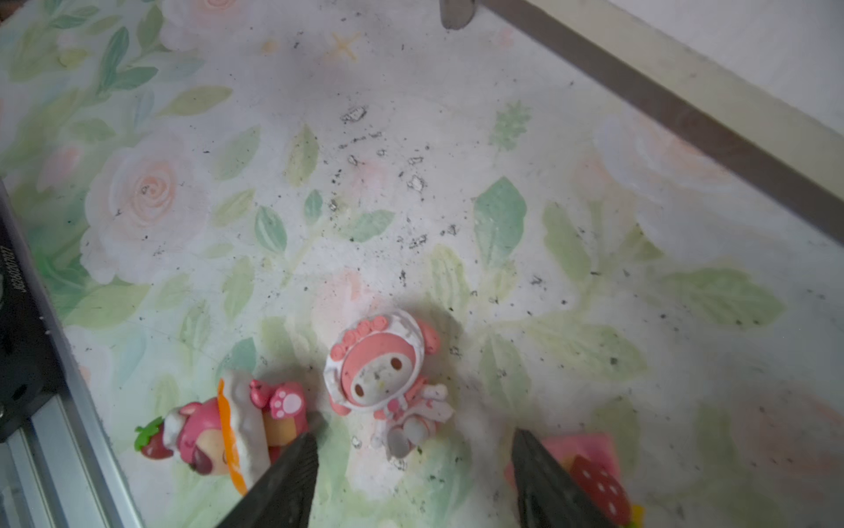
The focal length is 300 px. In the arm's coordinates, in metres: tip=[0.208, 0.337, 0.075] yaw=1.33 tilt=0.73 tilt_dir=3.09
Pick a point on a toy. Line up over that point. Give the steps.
Toy: pixel (373, 364)
Going straight down, the gripper lands at: (424, 423)
Offset right in the picture ≈ -0.020 m
Offset up in the picture ≈ 0.024 m
Picture right, in the arm's axes = (cos(yaw), sin(yaw)) = (cos(1.33), sin(1.33)) = (0.238, 0.971)
Picture up, in the arm's axes = (-sin(yaw), cos(yaw)) = (-0.971, 0.238)
Move = offset right × picture right + offset up × picture up = -0.020 × (0.238, 0.971) + 0.024 × (-0.971, 0.238) = (-0.028, -0.014) m
New position = tip + move = (0.208, 0.337) + (-0.028, -0.014) = (0.180, 0.323) m
Distance to move = √((-0.028)² + (-0.014)²) = 0.031 m
Already lined up (within 0.02 m)? 0.031 ≥ 0.02, so no
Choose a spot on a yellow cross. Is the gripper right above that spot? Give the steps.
Yellow cross: pixel (341, 45)
Going straight down, the gripper lands at: (424, 423)
Offset right in the picture ≈ -0.062 m
Offset up in the picture ≈ 0.242 m
Picture right, in the arm's axes = (cos(yaw), sin(yaw)) = (cos(1.33), sin(1.33)) = (0.238, 0.971)
Picture up, in the arm's axes = (-sin(yaw), cos(yaw)) = (-0.971, 0.238)
Move = offset right × picture right + offset up × picture up = -0.062 × (0.238, 0.971) + 0.242 × (-0.971, 0.238) = (-0.250, -0.003) m
New position = tip + move = (0.208, 0.337) + (-0.250, -0.003) = (-0.042, 0.334) m
Distance to move = √((-0.250)² + (-0.003)²) = 0.250 m
Lined up (within 0.02 m)? 0.250 ≥ 0.02, so no
